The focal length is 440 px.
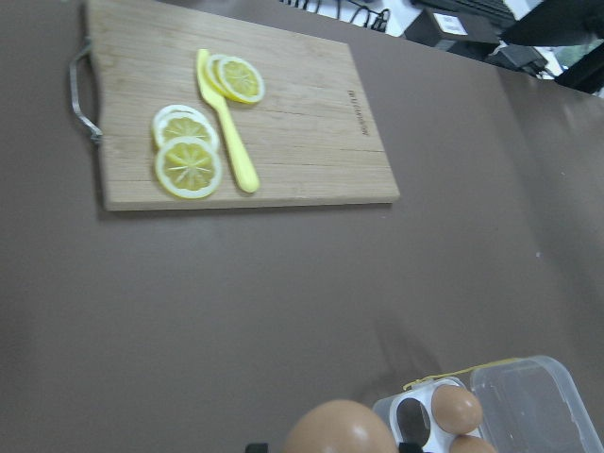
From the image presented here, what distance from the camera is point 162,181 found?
0.375m

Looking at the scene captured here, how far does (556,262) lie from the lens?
0.667 metres

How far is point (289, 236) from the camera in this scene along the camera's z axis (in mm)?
444

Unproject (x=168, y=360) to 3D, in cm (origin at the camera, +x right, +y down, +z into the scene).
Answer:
(-10.3, 10.2, 33.8)

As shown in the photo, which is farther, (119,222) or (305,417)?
(119,222)

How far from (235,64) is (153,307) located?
0.272m

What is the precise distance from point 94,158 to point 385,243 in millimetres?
313

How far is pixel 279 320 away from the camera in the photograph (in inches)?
15.73

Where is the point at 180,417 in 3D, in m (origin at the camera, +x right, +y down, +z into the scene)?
(-0.090, 0.140, 0.325)

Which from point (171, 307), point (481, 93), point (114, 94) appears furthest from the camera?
point (481, 93)

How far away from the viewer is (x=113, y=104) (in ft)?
1.278

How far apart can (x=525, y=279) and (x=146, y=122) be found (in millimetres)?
526

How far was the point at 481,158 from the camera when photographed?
0.688m

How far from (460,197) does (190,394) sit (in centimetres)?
45.0

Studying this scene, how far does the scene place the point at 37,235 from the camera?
12.97 inches

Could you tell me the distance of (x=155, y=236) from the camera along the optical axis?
37.5cm

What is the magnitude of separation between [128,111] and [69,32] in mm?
106

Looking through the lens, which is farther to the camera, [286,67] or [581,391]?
[581,391]

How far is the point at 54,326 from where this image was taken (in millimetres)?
310

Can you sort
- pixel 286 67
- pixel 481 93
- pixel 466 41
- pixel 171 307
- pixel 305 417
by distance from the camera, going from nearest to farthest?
pixel 305 417 < pixel 171 307 < pixel 286 67 < pixel 481 93 < pixel 466 41

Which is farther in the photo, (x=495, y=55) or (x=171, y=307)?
(x=495, y=55)

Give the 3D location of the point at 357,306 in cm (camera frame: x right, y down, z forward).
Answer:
(5.6, 7.9, 44.9)

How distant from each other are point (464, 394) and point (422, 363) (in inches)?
2.63
